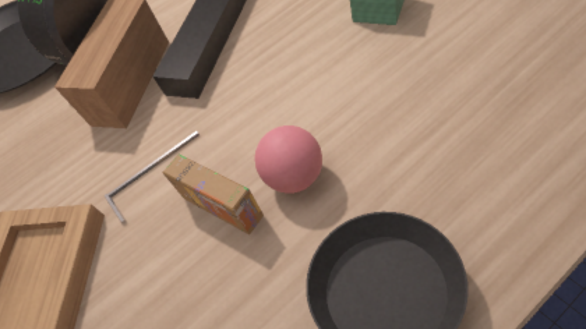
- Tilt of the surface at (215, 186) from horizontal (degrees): 0 degrees
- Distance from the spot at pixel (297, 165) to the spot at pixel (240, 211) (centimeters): 4.3 cm
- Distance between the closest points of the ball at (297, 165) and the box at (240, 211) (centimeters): 1.3 cm
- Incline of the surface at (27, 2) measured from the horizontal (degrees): 41 degrees
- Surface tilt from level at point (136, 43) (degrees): 90 degrees
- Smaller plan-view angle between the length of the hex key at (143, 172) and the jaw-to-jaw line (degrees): 40 degrees
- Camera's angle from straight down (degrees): 36 degrees
